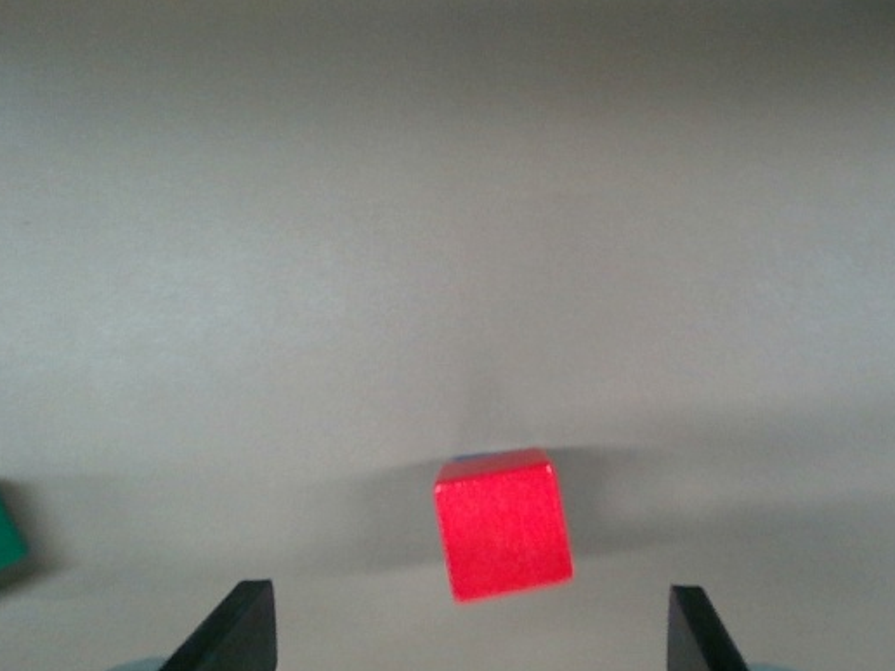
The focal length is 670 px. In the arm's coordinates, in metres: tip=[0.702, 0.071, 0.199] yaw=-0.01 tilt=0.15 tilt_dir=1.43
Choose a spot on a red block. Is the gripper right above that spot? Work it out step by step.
Red block: at (502, 515)
Where the gripper would land: (489, 510)
Offset right in the image ≈ 0.005 m
Offset up in the image ≈ -0.002 m
Image right, in the arm's axes = (cos(yaw), sin(yaw)) = (cos(-0.01), sin(-0.01)) = (1.000, -0.010)
Image up, in the arm's axes = (-sin(yaw), cos(yaw)) = (0.010, 1.000)
Move = offset right × image right + offset up × image up = 0.005 × (1.000, -0.010) + (-0.002) × (0.010, 1.000) = (0.005, -0.002) m
New position = tip + move = (0.702, 0.071) + (0.005, -0.002) = (0.707, 0.069) m
Length of the move = √(0.005² + (-0.002)²) = 0.005 m
Lined up (within 0.02 m)? 0.005 < 0.02, so yes
